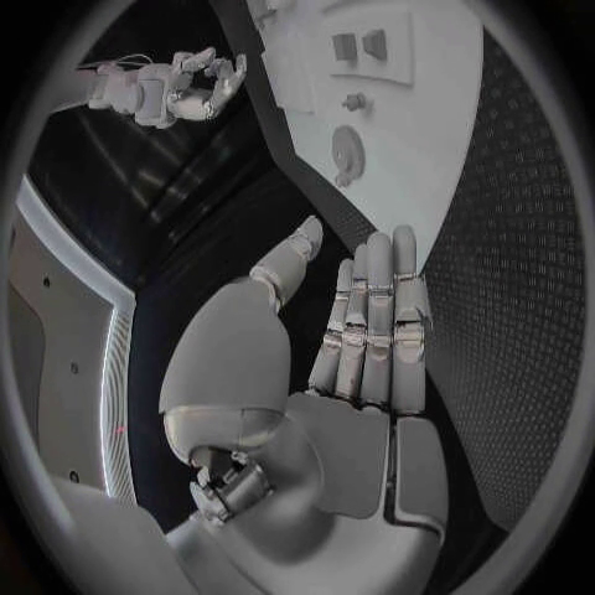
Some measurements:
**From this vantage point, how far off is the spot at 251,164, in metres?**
Somewhere near 1.280 m.

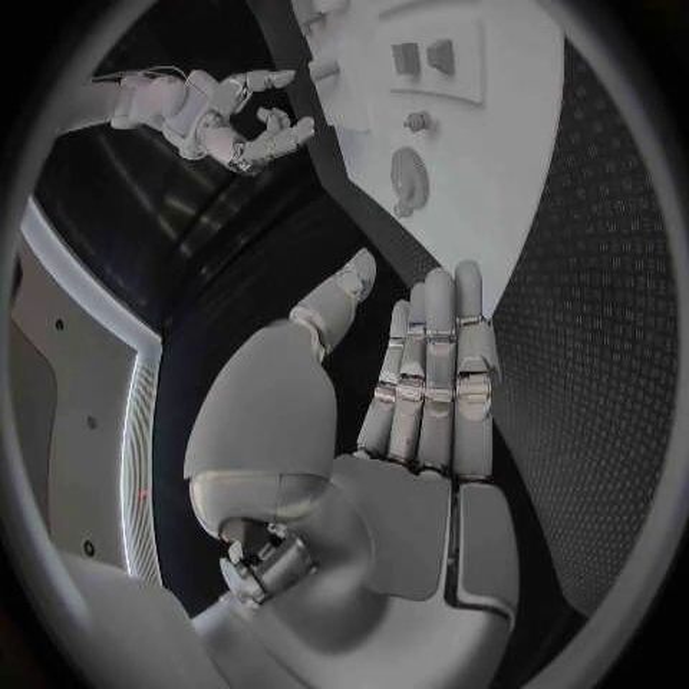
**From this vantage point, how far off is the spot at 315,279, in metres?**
Somewhere near 1.033 m.

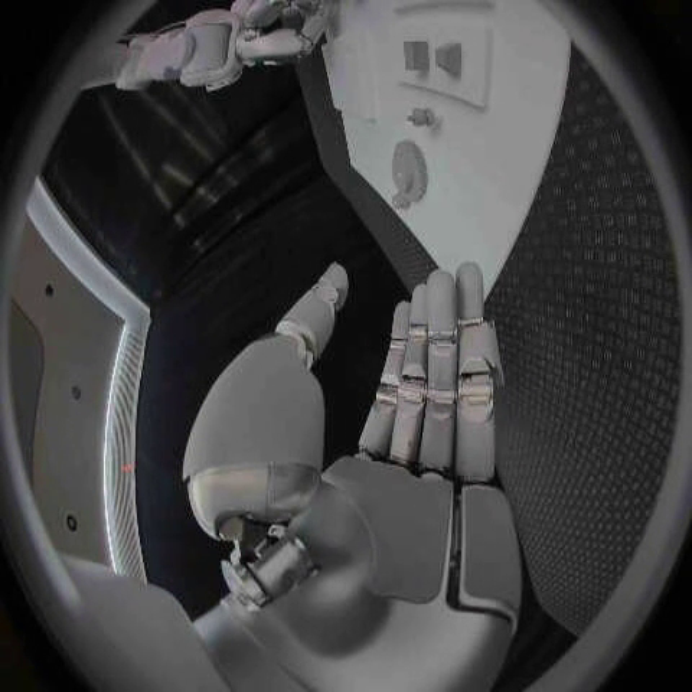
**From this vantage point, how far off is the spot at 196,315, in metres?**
Somewhere near 1.093 m.

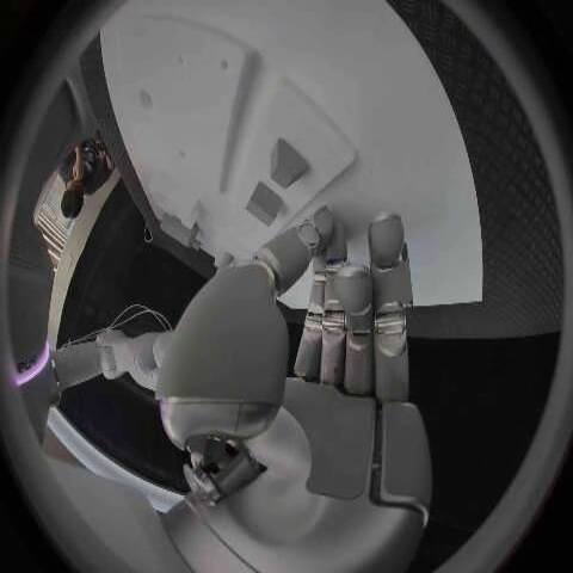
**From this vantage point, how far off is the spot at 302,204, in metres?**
Somewhere near 0.107 m.

